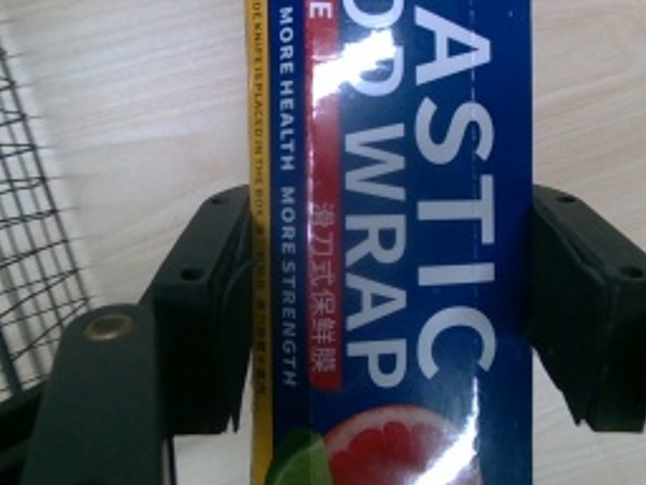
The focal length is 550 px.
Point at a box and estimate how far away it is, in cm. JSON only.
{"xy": [389, 31], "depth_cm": 8.6}
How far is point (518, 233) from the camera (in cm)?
9.0
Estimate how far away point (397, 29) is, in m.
0.086
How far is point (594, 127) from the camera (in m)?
0.252
